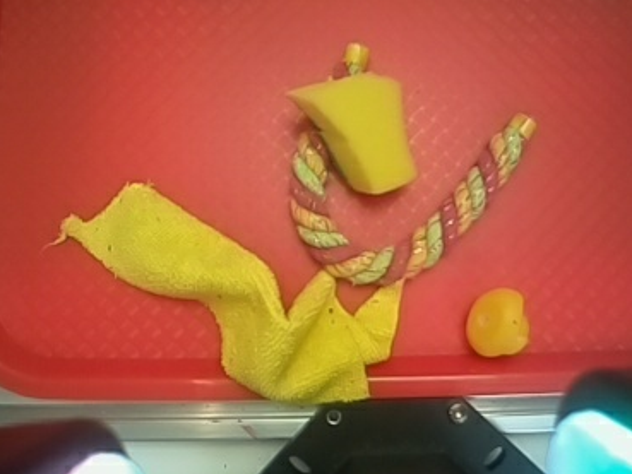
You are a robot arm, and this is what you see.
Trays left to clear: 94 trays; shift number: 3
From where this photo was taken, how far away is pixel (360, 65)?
The depth is 28.4 cm.
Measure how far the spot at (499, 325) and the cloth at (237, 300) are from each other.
About 12.5 cm, straight-line.
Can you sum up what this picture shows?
A red tray seen from above holds a crumpled yellow cloth, a multicoloured twisted rope, a yellow block and a small rounded orange-yellow object, with parts of a gripper at the bottom edge.
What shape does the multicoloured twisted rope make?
It makes a curved hook, rather like the letter J or U.
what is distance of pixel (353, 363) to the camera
Pixel (353, 363) sits about 26.6 cm away.
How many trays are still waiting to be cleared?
94 trays
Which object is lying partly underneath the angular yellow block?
The twisted rope is partly under the yellow block.
